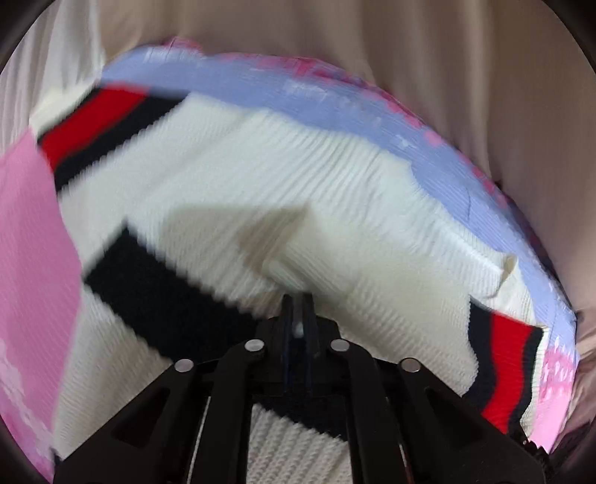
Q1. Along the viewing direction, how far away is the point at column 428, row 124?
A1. The depth is 29.2 centimetres.

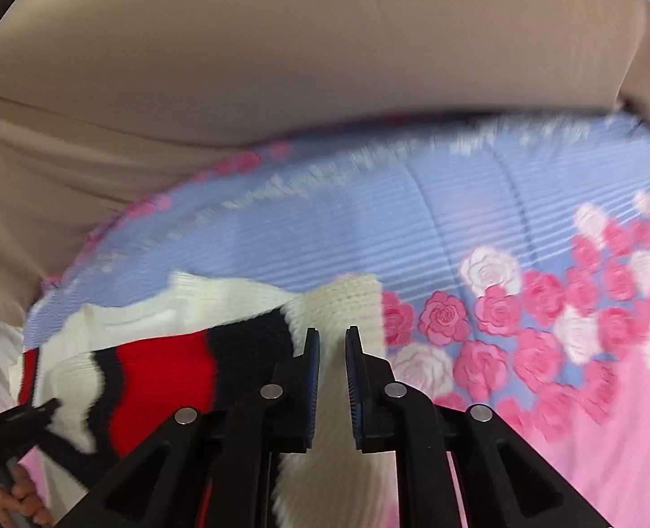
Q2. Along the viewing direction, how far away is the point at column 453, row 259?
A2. The depth is 16.7 centimetres.

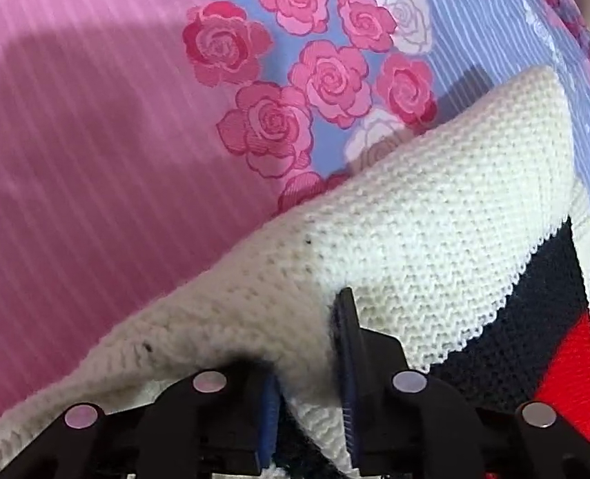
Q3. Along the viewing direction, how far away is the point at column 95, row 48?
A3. The depth is 12.3 centimetres.

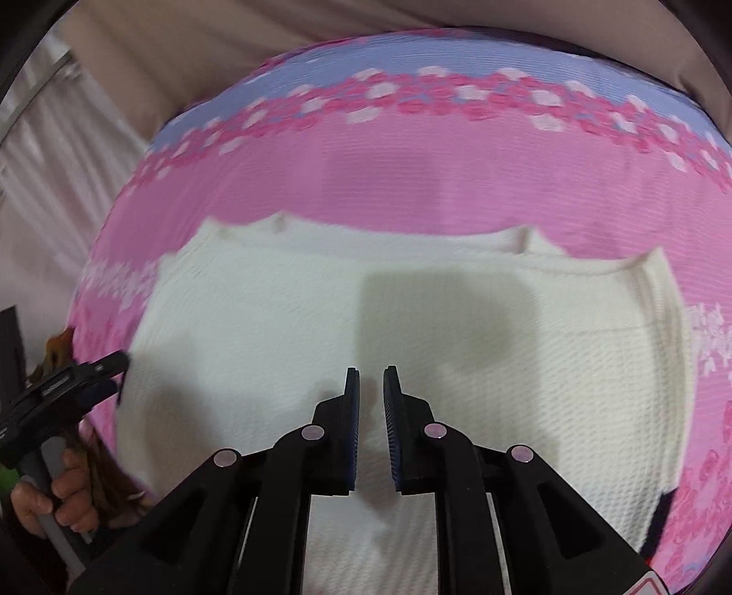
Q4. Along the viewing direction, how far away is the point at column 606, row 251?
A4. The depth is 16.0 centimetres.

